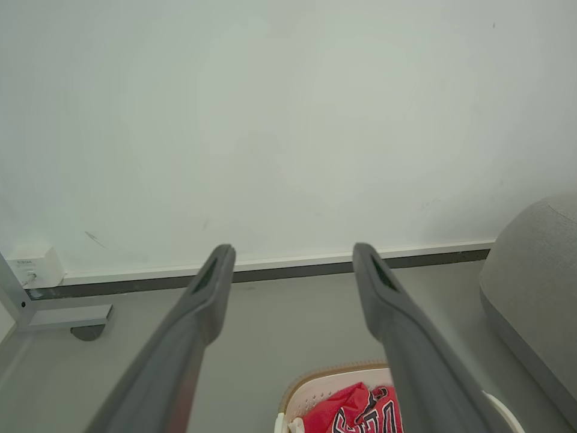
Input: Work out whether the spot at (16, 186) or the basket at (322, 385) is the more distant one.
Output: the spot at (16, 186)
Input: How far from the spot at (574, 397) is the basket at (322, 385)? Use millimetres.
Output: 407 millimetres
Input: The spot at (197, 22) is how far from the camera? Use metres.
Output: 0.526 metres
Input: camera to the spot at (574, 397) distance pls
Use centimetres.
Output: 42.8 centimetres
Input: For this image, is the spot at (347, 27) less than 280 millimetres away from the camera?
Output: no
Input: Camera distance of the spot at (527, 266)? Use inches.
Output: 20.3 inches
